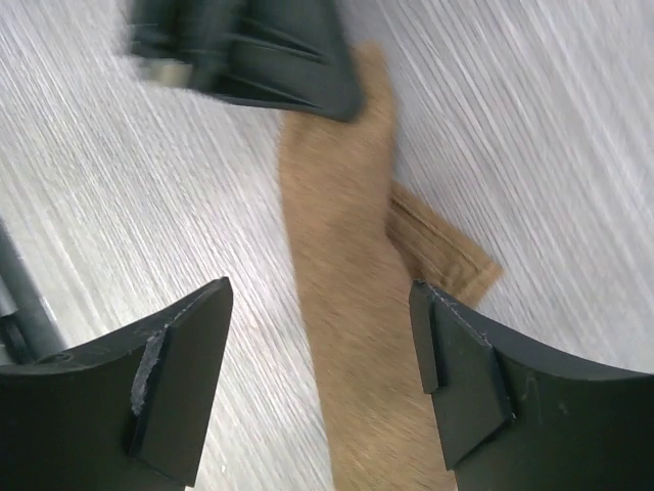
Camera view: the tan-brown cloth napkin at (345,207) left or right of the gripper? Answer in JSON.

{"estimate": "right"}

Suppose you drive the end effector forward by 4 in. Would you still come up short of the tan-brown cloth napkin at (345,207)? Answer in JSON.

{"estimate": false}

